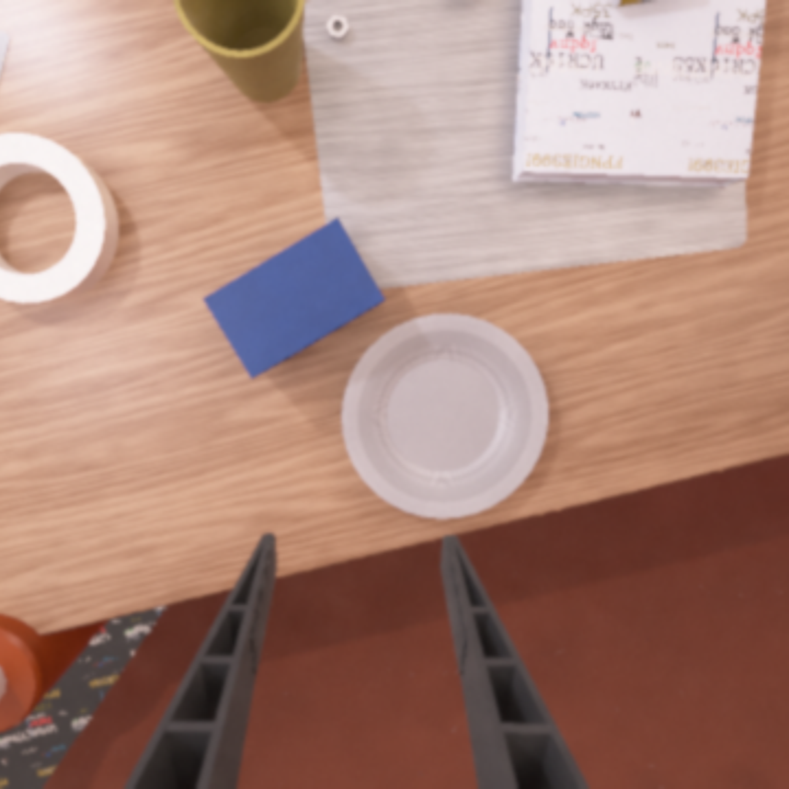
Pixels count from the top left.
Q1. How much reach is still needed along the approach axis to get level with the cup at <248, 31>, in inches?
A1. 13.5 inches.

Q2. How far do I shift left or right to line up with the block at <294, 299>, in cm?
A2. 4.4 centimeters to the left, approximately.

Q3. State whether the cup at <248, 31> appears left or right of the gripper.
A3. Left!

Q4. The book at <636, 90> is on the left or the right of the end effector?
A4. I'd say right.

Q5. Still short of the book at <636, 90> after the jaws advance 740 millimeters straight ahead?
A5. nope

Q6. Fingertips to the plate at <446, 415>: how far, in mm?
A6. The gap is 279 millimeters.

